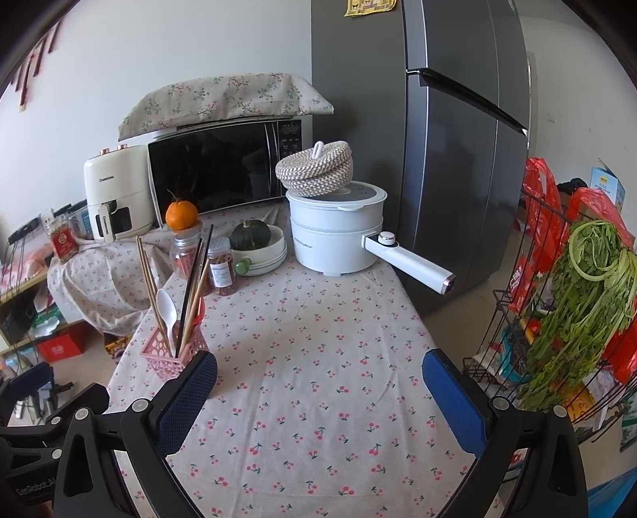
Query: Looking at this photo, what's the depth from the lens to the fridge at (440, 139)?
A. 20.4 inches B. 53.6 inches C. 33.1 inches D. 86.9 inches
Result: A.
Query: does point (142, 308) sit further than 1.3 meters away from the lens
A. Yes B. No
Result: B.
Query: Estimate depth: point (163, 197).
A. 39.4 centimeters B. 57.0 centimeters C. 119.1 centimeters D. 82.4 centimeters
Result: B.
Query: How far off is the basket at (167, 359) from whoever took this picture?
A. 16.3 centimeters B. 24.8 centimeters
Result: B.
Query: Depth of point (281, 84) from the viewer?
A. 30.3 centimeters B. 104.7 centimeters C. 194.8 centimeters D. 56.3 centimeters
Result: D.
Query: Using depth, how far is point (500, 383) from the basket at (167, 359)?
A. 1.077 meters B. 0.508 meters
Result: B.
